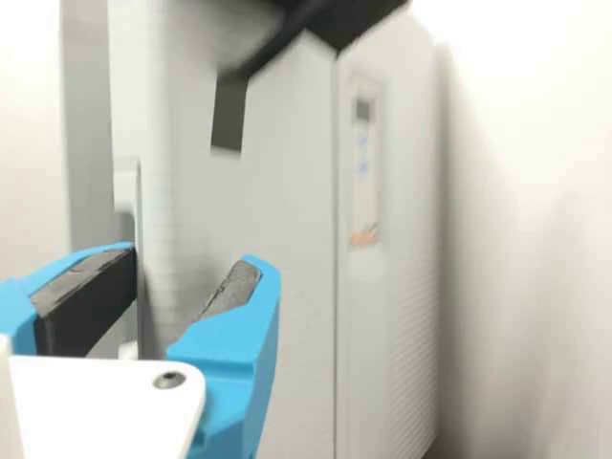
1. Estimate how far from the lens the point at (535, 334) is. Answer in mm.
I'd estimate 400 millimetres.
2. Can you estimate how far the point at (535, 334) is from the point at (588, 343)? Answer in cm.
Looks like 4.1 centimetres.
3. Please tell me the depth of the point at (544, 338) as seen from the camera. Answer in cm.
Close to 39.7 centimetres.
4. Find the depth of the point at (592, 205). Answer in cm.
37.2 centimetres.
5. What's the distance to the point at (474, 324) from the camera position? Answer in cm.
Estimated at 41.8 centimetres.
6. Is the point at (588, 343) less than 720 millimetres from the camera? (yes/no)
yes
